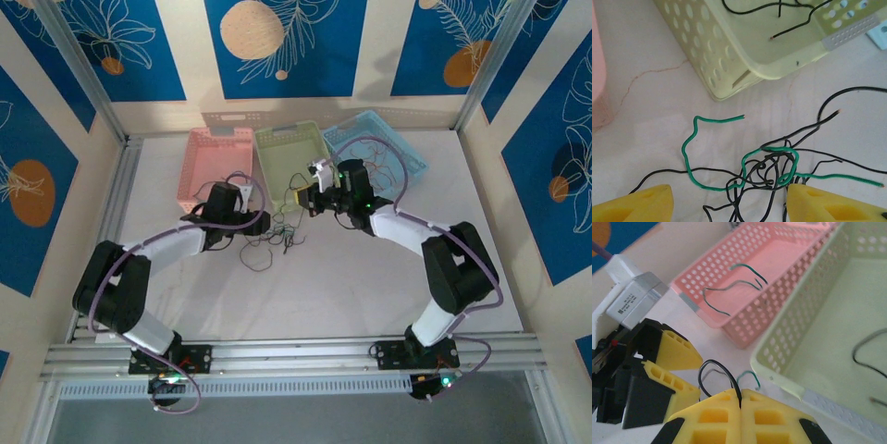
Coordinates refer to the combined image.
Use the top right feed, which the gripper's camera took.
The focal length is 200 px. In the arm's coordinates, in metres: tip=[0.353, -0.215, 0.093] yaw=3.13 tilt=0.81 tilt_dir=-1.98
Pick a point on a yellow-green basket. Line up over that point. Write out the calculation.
Yellow-green basket: pixel (716, 56)
Spot straight below the gripper: (695, 188)
Error right in the picture ≈ -0.001 m
Error up in the picture ≈ 0.087 m
Picture right, in the arm's axes = (cos(yaw), sin(yaw)) = (cos(3.13), sin(3.13)) = (-1.000, 0.012)
Picture up, in the arm's axes = (-sin(yaw), cos(yaw)) = (-0.012, -1.000)
Move = error right × picture right + error up × picture up = -0.001 × (-1.000, 0.012) + 0.087 × (-0.012, -1.000) = (0.000, -0.087) m
Goal = tip + move = (0.353, -0.215) + (0.000, -0.087) = (0.353, -0.302) m
Length of the move = √(0.000² + (-0.087)²) = 0.087 m
Lined up to begin with (within 0.02 m)? 0.087 ≥ 0.02, so no
